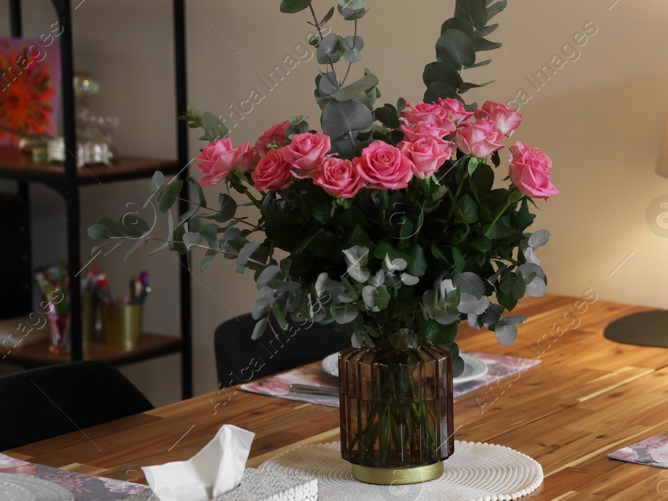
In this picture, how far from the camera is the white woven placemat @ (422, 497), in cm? The depth is 206.2 cm.
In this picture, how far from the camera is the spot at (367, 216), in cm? The depth is 199.4 cm.
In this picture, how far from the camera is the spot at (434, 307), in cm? The depth is 198.6 cm.
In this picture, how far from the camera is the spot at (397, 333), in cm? The depth is 205.1 cm.
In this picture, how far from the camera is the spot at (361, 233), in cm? The depth is 195.5 cm.
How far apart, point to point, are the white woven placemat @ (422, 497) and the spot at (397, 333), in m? ~0.192 m
